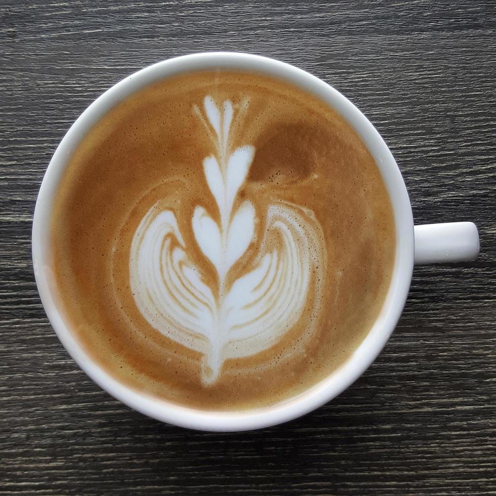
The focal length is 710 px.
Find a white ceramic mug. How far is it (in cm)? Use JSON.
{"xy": [394, 301], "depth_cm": 20.1}
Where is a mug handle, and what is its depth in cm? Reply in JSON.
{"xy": [446, 242], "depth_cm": 20.3}
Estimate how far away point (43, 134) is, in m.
0.23
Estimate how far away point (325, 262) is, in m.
0.20
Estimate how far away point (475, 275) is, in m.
0.23
